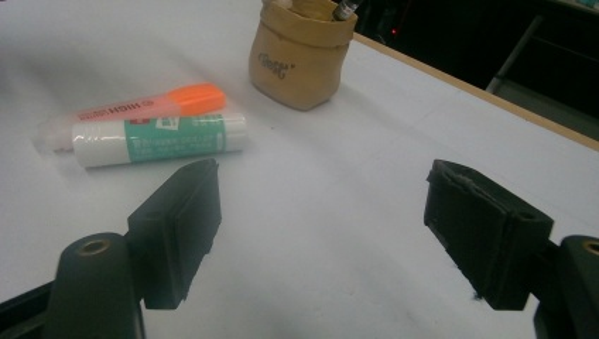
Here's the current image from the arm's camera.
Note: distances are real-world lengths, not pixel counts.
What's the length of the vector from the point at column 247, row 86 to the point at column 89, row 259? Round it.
approximately 25 centimetres
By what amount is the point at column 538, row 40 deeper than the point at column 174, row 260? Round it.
approximately 119 centimetres
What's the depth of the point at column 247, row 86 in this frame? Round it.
approximately 29 centimetres
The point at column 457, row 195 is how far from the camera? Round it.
approximately 8 centimetres
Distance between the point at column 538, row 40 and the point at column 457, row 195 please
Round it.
approximately 161 centimetres
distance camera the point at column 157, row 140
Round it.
approximately 18 centimetres
